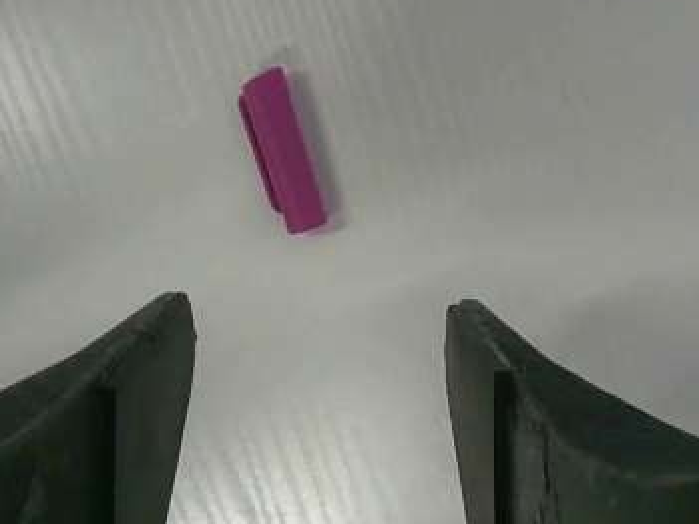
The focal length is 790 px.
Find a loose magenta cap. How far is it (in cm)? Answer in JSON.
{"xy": [283, 150], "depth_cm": 20.0}
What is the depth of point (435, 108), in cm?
20.1
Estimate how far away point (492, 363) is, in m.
0.11
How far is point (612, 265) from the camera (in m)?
0.20
